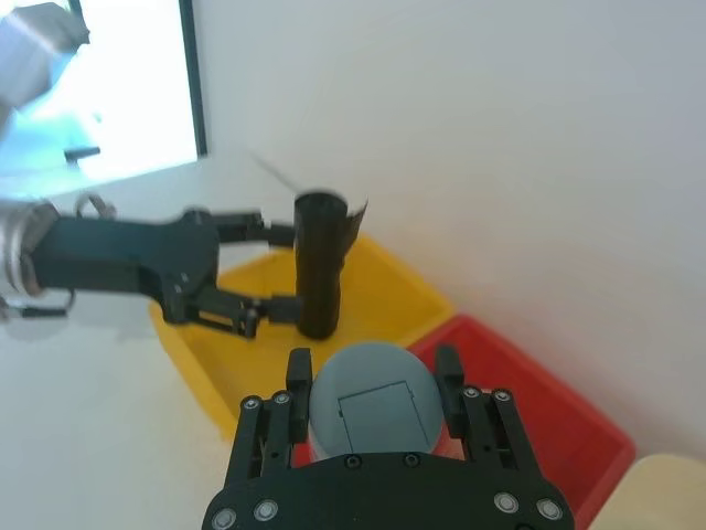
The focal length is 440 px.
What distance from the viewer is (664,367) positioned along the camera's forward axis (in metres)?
0.361

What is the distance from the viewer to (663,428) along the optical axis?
37.9cm

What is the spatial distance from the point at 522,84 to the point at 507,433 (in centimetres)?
32.5

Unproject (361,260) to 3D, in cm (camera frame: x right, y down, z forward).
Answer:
(0.9, -0.5, 50.1)

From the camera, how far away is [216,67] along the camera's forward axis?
756mm

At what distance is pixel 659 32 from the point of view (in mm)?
288

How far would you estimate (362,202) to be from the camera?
22.86 inches

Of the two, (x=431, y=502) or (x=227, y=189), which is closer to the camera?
(x=431, y=502)

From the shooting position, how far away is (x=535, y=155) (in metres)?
0.379

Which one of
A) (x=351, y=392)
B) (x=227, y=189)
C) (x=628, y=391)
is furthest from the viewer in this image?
(x=227, y=189)

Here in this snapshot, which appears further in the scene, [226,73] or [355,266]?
[226,73]

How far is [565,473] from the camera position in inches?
15.04

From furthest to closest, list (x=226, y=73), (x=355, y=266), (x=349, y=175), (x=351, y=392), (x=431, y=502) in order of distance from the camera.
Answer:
(x=226, y=73) > (x=349, y=175) > (x=355, y=266) > (x=351, y=392) > (x=431, y=502)

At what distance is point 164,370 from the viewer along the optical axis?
1.389 ft

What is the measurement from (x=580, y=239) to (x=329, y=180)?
13.75 inches

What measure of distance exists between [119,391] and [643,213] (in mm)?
473

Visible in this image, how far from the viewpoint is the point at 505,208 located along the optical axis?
16.55 inches

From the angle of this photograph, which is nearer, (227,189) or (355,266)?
(355,266)

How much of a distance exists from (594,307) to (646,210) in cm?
10.0

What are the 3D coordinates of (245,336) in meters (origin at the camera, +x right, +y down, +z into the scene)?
(-0.060, 0.040, 0.243)

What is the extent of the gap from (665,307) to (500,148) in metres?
0.191

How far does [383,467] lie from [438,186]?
398 mm

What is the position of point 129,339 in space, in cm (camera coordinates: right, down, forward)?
(-23.1, 7.8, 44.6)
